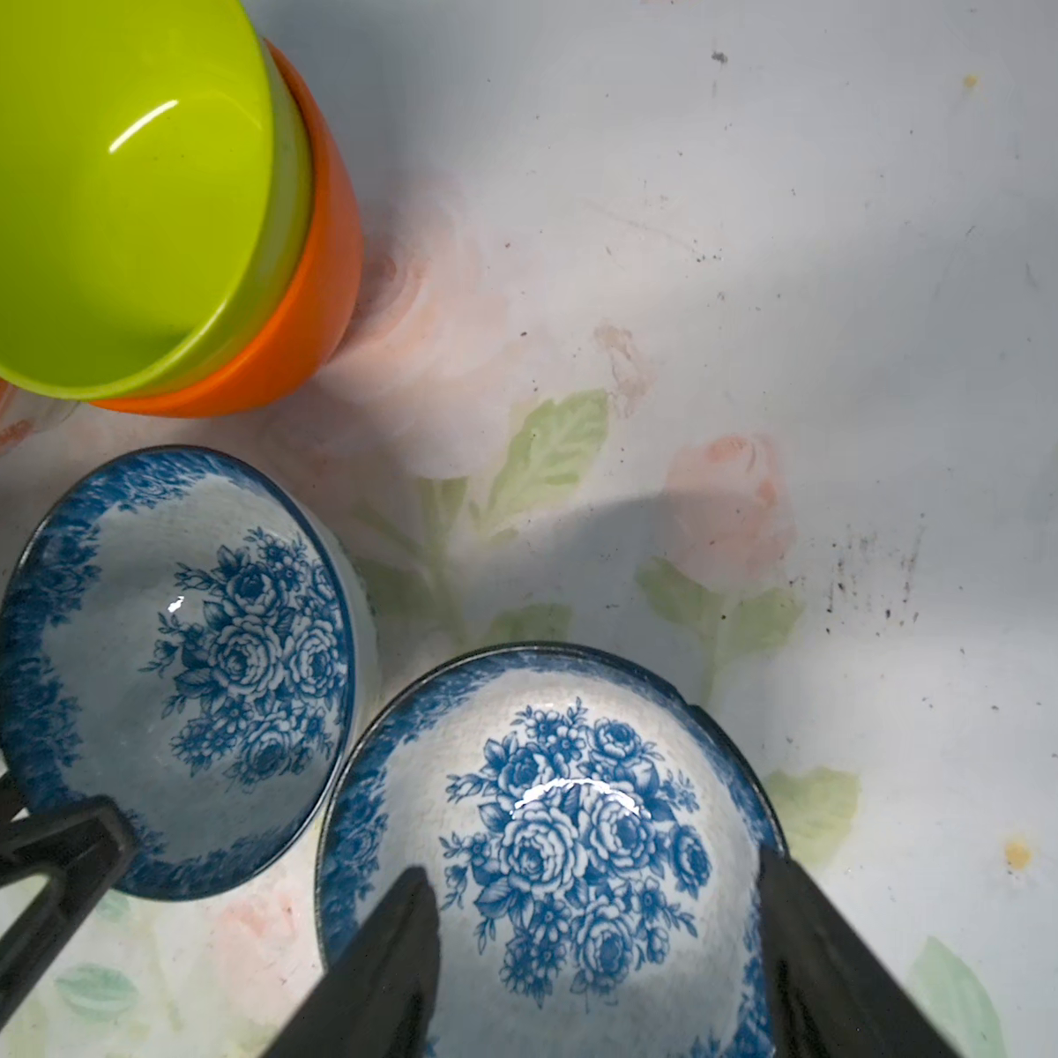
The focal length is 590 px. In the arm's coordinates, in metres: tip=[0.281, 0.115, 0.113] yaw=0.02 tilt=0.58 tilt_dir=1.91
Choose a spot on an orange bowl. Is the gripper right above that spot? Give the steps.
Orange bowl: pixel (296, 343)
Going straight down, the gripper lands at: (642, 752)
Gap right in the image ~ -0.098 m
Gap up in the image ~ 0.112 m
Image right, in the arm's axes = (cos(yaw), sin(yaw)) = (cos(0.02), sin(0.02)) = (1.000, 0.020)
Image up, in the arm's axes = (-sin(yaw), cos(yaw)) = (-0.020, 1.000)
Move = gap right * image right + gap up * image up = -0.098 * (1.000, 0.020) + 0.112 * (-0.020, 1.000) = (-0.100, 0.110) m
New position = tip + move = (0.281, 0.115) + (-0.100, 0.110) = (0.181, 0.225) m
Distance to move = sqrt((-0.100)**2 + 0.110**2) = 0.149 m
Lined up (within 0.02 m)? 0.149 >= 0.02, so no
